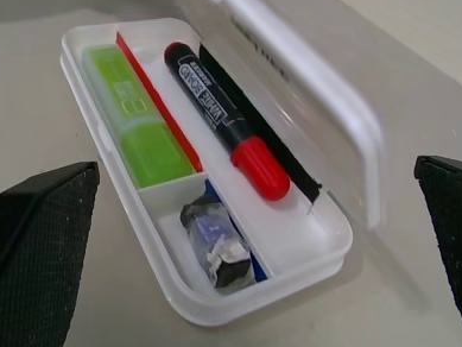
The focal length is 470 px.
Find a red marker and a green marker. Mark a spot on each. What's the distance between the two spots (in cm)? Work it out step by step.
Red marker: pixel (253, 157), depth ≈ 25.7 cm
Green marker: pixel (154, 159), depth ≈ 24.2 cm
Offset in the image plane ≈ 5.2 cm
Depth offset = 25.7 - 24.2 = 1.5 cm
Straight-line distance = √(offset in the image plane² + depth offset²) = √(5.2² + 1.5²) = 5.4 cm
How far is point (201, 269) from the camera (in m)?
0.219
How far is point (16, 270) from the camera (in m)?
0.064
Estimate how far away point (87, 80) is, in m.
0.292
